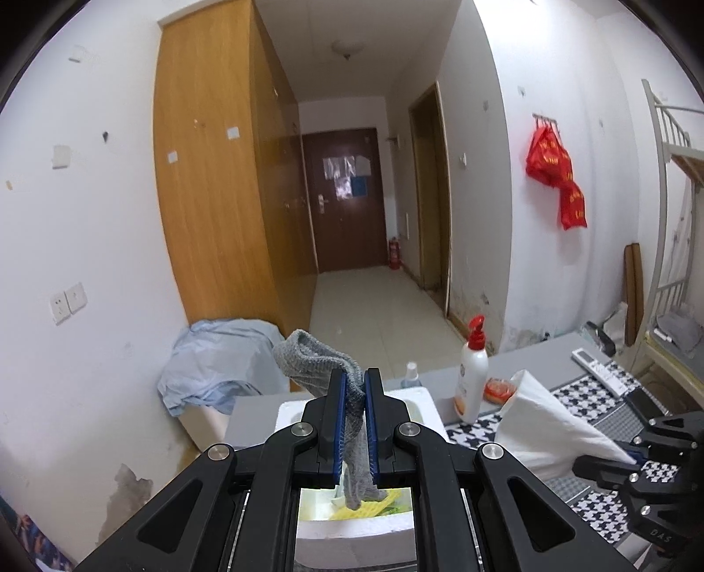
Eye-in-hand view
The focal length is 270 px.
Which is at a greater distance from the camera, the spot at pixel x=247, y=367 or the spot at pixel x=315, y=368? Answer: The spot at pixel x=247, y=367.
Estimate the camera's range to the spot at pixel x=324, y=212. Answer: 3623 millimeters.
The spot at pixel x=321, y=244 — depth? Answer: 3795 millimeters.
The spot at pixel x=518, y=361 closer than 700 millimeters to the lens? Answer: Yes.
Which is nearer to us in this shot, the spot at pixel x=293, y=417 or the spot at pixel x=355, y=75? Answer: The spot at pixel x=293, y=417.
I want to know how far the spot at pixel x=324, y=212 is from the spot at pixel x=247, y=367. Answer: 2998 millimeters.
